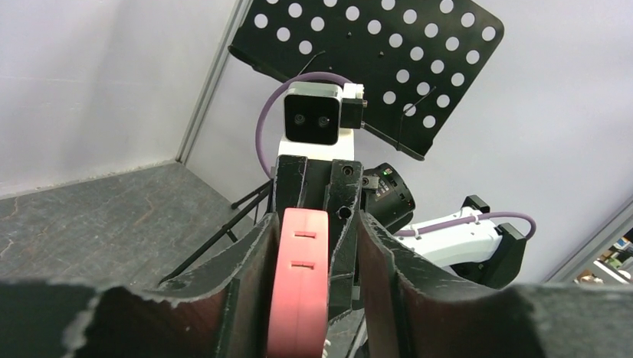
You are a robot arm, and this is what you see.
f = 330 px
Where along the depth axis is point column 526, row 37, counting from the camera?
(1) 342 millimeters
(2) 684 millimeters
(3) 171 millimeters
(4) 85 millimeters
2
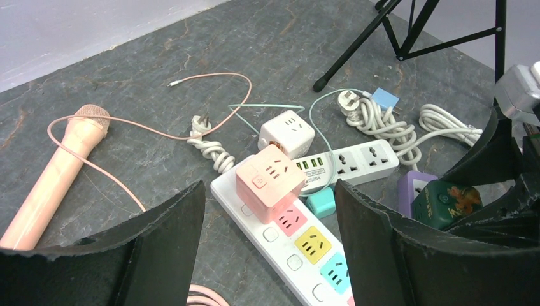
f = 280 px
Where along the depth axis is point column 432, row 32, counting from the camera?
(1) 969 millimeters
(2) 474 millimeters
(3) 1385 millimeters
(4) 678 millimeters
4
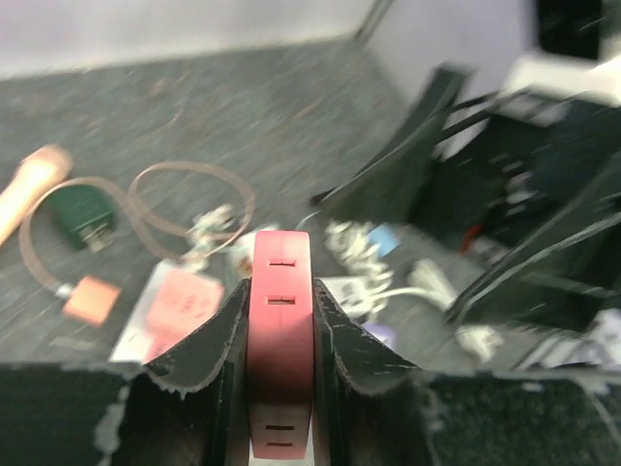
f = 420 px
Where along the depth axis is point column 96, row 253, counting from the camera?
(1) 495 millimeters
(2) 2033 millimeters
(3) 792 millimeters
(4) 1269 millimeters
1
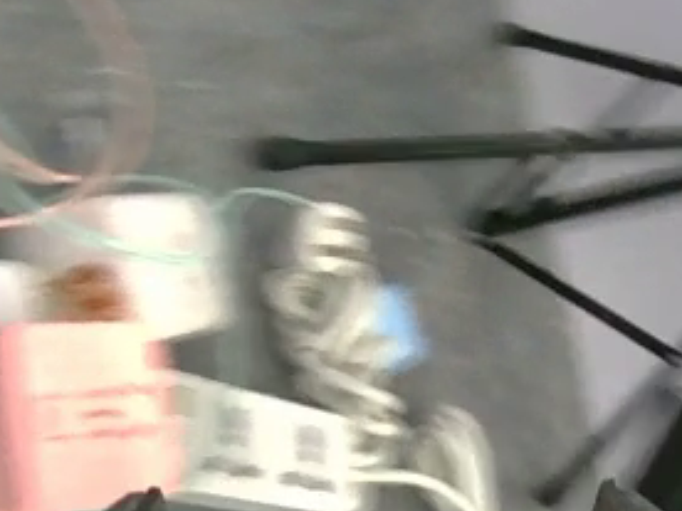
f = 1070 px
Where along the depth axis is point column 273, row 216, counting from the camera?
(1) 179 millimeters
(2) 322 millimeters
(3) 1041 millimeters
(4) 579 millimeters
4
